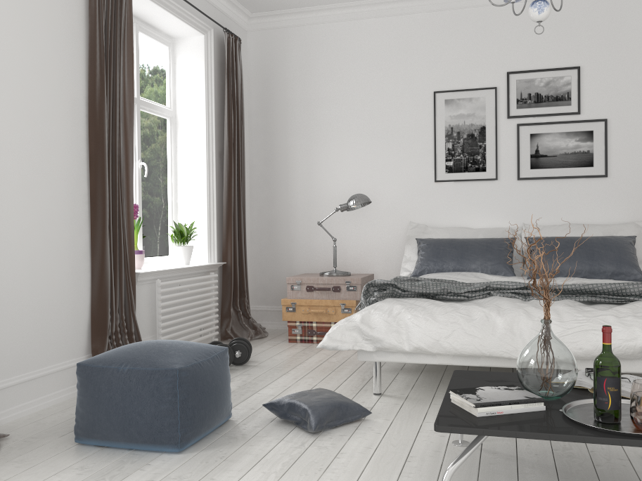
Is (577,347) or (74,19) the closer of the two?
(577,347)

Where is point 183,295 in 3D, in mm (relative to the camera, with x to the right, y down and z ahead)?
(-1016, 407, 4639)

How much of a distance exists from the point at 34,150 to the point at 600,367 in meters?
2.91

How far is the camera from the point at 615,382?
193cm

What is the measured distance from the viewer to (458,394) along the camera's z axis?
7.12 ft

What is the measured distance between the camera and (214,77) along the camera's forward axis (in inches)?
213

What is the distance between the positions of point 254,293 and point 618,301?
3.53m

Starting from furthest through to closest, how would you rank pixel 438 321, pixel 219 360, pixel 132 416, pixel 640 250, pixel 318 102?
pixel 318 102
pixel 640 250
pixel 438 321
pixel 219 360
pixel 132 416

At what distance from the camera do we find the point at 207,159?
532 cm

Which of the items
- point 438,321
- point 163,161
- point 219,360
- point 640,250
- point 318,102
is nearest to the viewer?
point 219,360

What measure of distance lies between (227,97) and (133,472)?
370cm

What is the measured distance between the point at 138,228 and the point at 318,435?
2.37 metres

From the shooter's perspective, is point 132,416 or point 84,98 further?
point 84,98

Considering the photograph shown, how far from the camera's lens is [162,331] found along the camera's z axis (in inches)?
171

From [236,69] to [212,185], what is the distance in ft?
3.58

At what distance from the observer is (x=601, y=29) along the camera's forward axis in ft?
17.0

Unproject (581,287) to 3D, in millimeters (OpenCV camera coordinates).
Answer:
(1479, 267, 3510)

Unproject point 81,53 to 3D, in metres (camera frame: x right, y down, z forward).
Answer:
(-1.42, -1.11, 3.72)

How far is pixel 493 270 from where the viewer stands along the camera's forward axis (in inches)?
188

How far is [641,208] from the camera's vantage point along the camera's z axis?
510 cm

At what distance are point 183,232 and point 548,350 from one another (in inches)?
136

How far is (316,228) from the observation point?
233 inches

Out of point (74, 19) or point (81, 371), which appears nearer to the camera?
point (81, 371)
